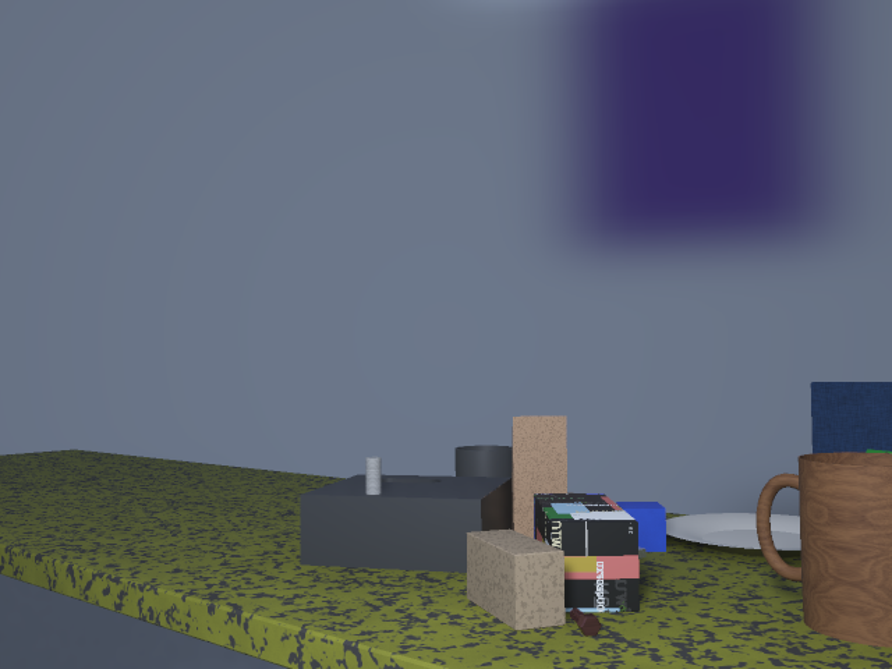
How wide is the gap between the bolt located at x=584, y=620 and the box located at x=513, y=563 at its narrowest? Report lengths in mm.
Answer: 4mm
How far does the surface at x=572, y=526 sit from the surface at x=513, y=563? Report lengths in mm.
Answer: 63mm
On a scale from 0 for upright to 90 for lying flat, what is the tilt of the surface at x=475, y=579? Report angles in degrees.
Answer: 0°
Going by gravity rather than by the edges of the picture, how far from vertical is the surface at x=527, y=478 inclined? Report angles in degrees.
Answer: 0°
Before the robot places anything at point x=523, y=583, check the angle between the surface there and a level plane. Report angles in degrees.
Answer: 90°
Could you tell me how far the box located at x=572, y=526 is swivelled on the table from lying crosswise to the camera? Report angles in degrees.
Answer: 90°
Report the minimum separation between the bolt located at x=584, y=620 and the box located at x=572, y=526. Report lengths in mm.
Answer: 25mm
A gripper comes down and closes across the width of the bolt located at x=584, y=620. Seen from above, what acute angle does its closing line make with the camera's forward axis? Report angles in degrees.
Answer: 78°
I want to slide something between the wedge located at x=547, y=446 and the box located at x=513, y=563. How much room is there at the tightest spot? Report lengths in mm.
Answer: 192mm
